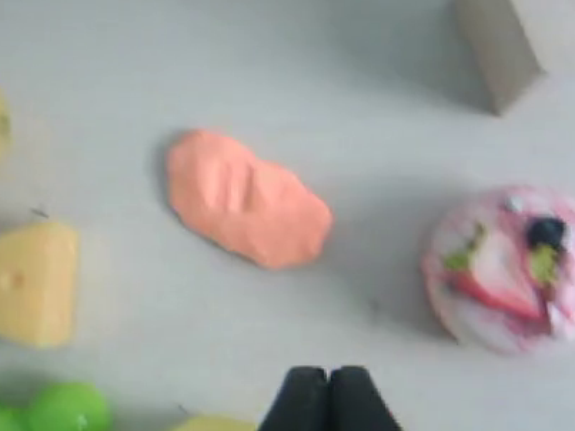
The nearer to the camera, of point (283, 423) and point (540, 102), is point (283, 423).
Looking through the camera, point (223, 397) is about 0.29 metres away.
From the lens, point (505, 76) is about 0.27 metres away.
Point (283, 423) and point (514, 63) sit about 0.20 metres from each other.
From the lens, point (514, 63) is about 0.26 metres away.
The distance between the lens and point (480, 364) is 0.28 metres.
